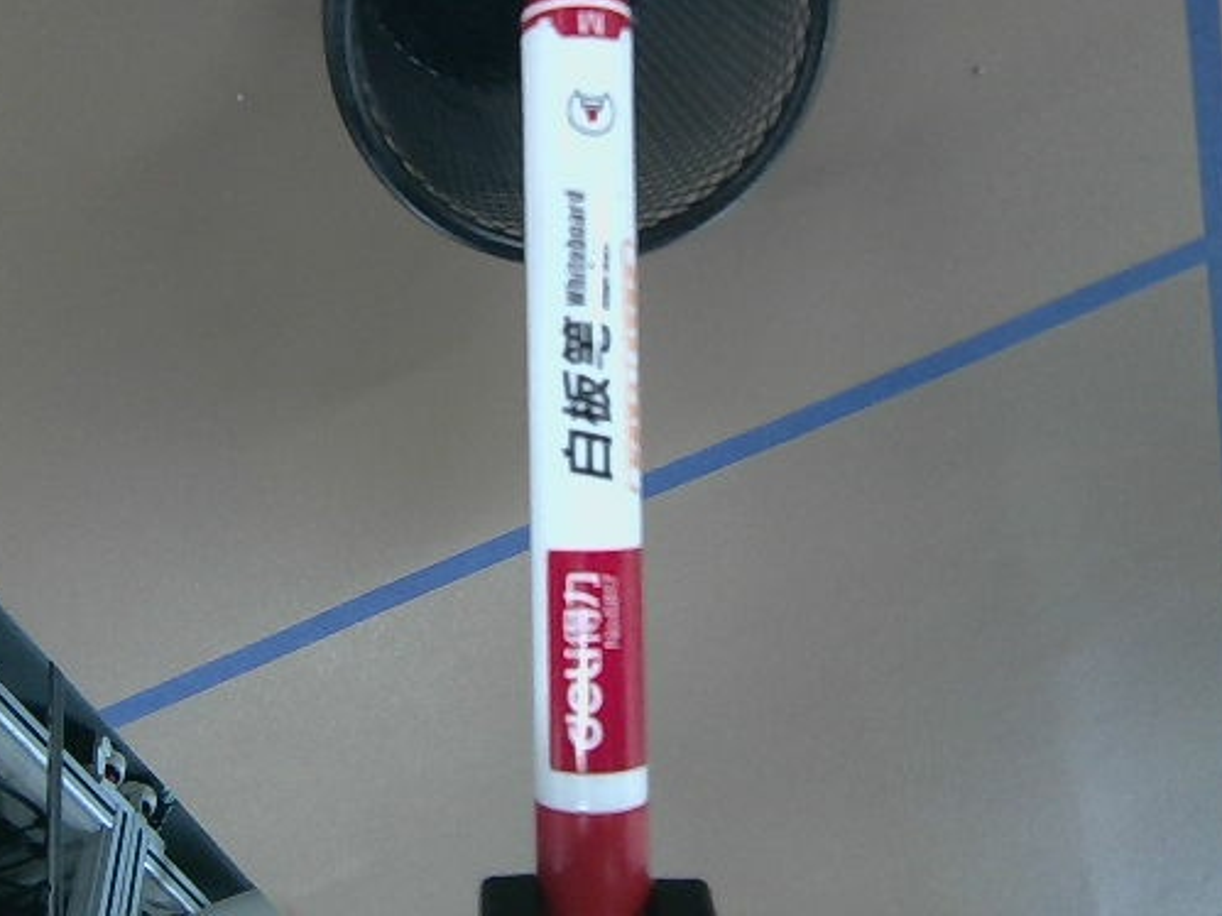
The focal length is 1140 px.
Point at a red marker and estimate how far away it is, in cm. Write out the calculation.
Location: (579, 143)
Edge pixels: (530, 441), (638, 438)
Size in pixels = sqrt((638 - 530)**2 + (441 - 438)**2) = 108 px
Actual size ~ 1.4 cm
Depth = focal length * actual size / size in pixels = 1140 * 1.4 / 108 = 14.8 cm
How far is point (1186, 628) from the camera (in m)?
0.47
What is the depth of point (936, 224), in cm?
35.8
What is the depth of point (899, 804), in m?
0.50
